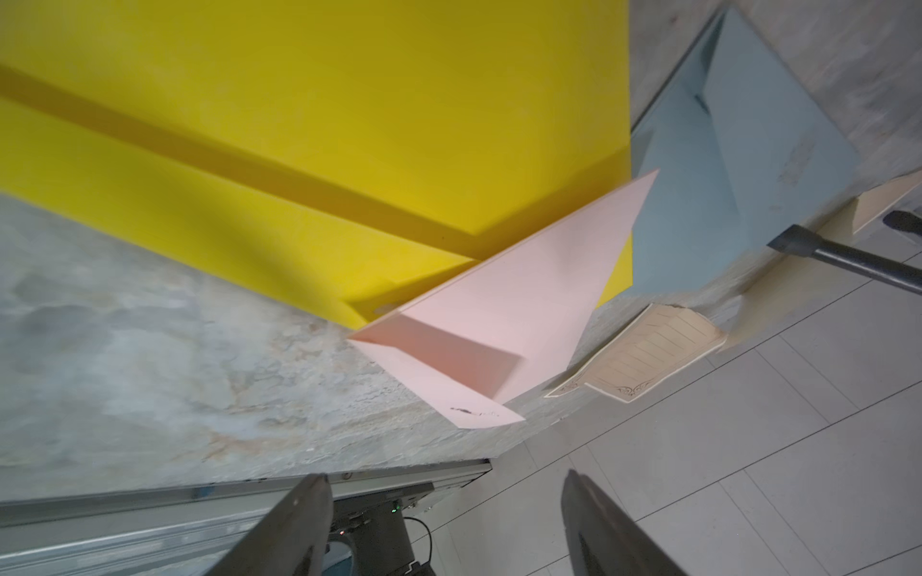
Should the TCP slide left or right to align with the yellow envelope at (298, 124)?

left

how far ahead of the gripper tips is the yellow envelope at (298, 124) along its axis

roughly 7 mm

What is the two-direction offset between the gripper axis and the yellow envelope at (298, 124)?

left 29 mm; up 89 mm

